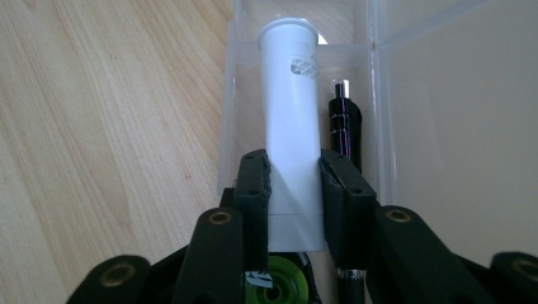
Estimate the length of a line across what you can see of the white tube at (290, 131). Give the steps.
Actual size ≈ 7.2 cm
Edge pixels: (287, 18), (295, 251)
Apparent size = √((295 - 287)² + (251 - 18)²) = 233 px
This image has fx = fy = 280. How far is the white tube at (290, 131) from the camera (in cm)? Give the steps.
Depth = focal length × actual size / apparent size = 280 × 7.2 / 233 = 8.7 cm
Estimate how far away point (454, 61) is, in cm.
15.4
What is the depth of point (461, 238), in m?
0.138
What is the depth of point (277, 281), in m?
0.120
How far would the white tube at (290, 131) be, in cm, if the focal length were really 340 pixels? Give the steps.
Depth = focal length × actual size / apparent size = 340 × 7.2 / 233 = 10.5 cm
